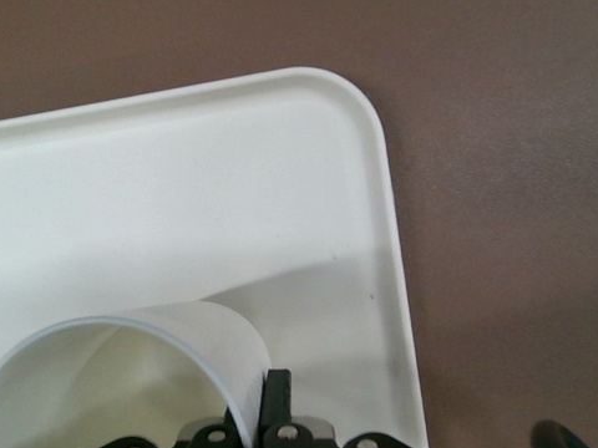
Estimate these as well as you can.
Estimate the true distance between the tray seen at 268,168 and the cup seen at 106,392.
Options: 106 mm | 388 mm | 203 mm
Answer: 106 mm
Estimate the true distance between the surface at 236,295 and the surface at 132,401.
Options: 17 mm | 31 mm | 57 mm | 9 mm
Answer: 57 mm
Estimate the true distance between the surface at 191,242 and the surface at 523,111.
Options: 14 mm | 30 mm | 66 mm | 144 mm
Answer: 144 mm
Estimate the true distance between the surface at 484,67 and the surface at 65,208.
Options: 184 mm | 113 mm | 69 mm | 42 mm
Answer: 184 mm
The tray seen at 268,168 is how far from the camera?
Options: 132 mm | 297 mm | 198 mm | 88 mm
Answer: 198 mm
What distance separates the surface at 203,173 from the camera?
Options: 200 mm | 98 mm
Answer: 200 mm
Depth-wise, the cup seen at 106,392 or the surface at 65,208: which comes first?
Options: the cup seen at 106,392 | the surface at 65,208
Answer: the cup seen at 106,392
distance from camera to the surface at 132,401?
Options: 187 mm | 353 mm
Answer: 187 mm
